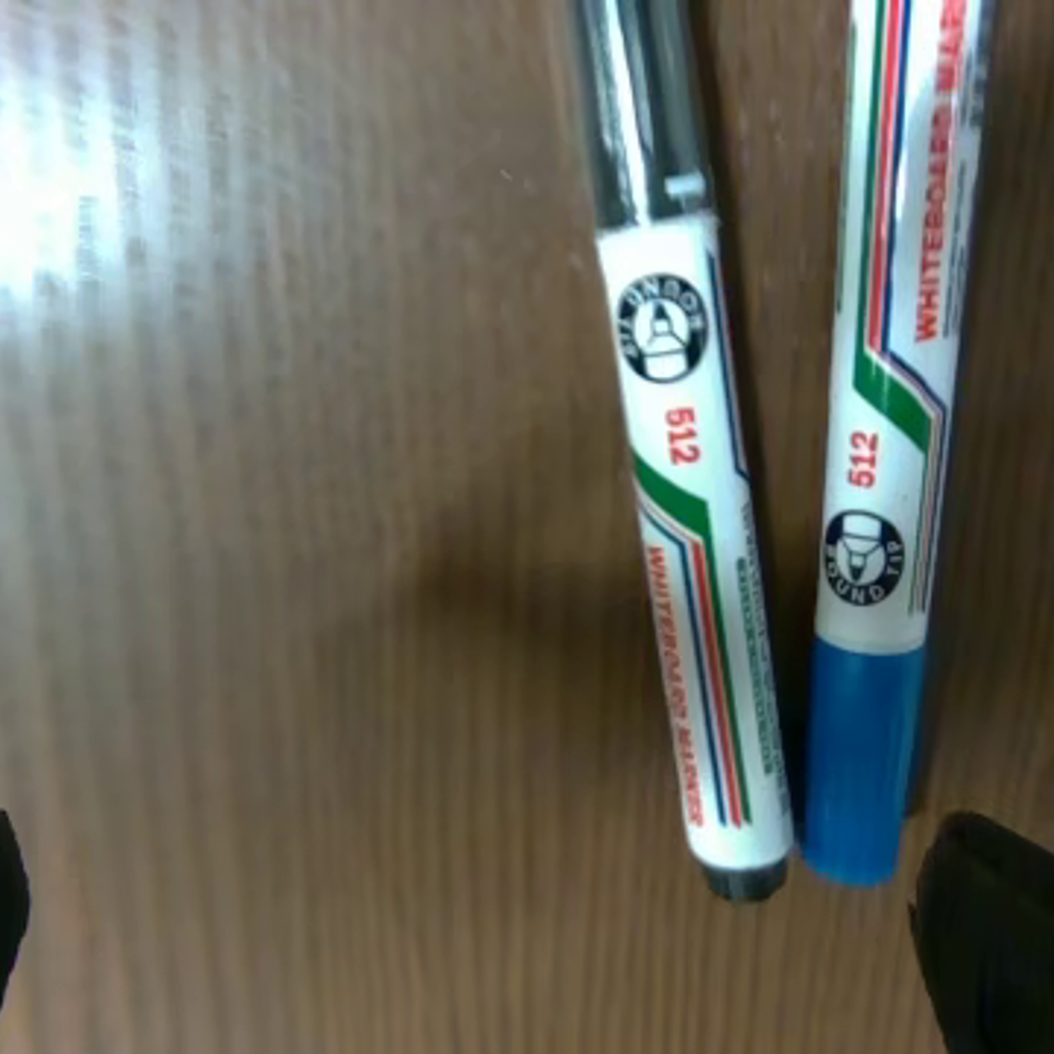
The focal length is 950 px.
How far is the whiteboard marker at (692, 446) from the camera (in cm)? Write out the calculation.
Physical span ≈ 1.4 cm
Edge pixels: (632, 454), (740, 440)
Span in the image = √((740 − 632)² + (454 − 440)²) = 109 px
Depth = focal length × physical span / span in the image = 950 × 1.4 / 109 = 12.2 cm
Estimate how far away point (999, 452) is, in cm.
13.4
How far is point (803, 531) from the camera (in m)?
0.139
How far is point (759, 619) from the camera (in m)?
0.130
